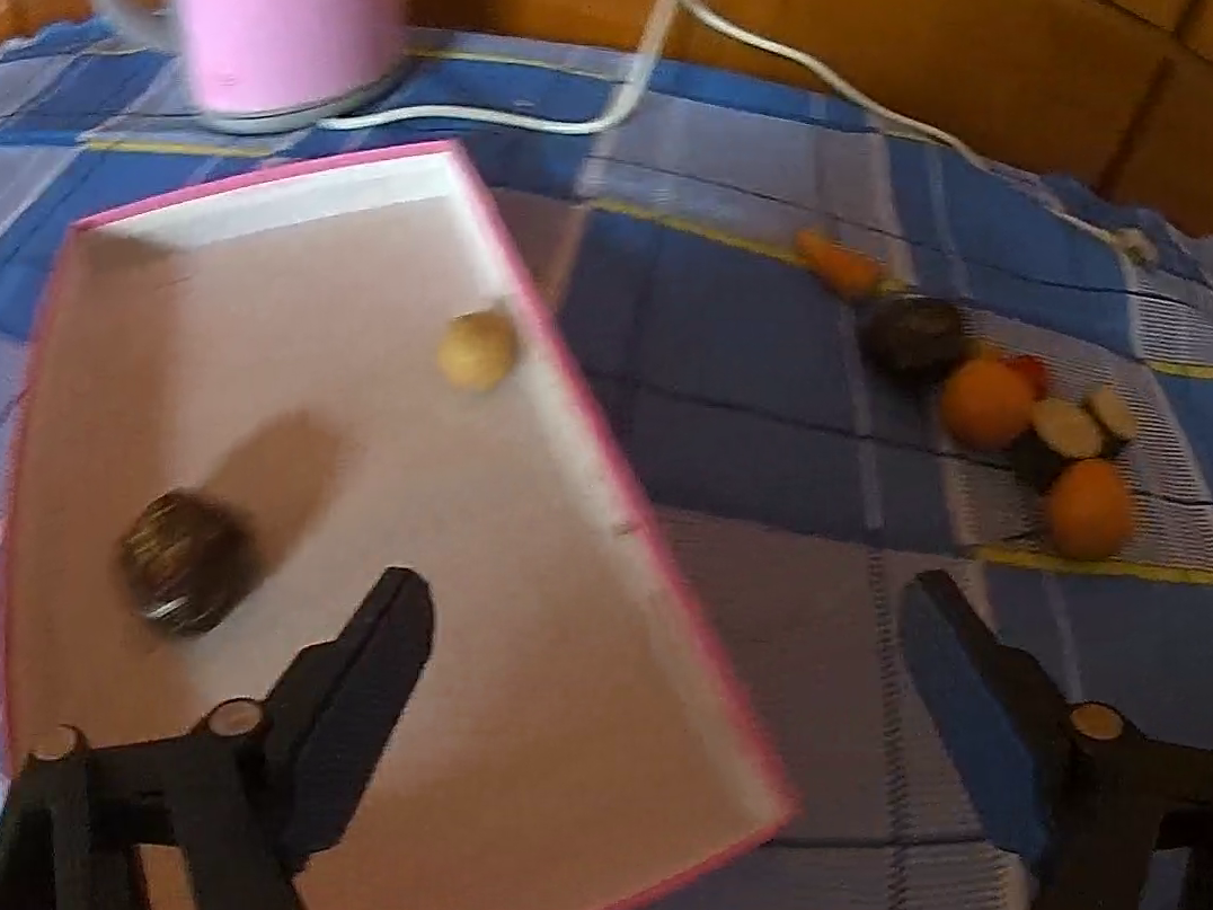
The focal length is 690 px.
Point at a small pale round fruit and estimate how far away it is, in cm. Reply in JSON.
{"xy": [478, 349], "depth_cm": 22.2}
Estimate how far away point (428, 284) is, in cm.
26.4
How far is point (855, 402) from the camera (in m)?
0.28
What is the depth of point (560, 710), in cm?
16.7
